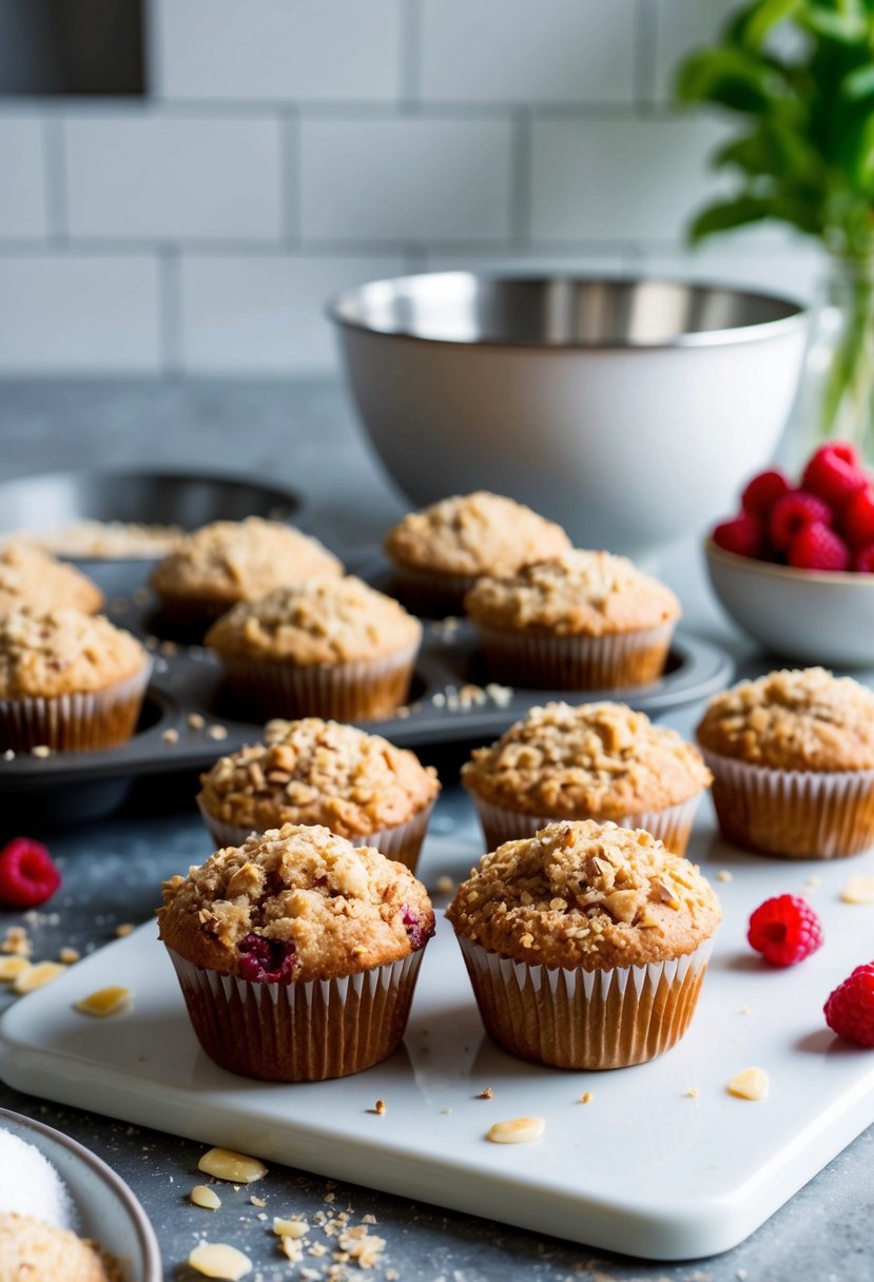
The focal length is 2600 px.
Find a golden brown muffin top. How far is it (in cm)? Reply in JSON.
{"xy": [296, 908], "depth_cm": 73.8}
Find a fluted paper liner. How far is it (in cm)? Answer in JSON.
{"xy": [586, 1008], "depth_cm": 74.1}
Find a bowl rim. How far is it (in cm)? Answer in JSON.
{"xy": [582, 346], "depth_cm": 110.1}
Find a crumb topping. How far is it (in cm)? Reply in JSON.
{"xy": [584, 899], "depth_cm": 74.9}
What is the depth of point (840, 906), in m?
0.854
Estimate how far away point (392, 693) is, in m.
0.974
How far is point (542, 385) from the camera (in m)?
1.114
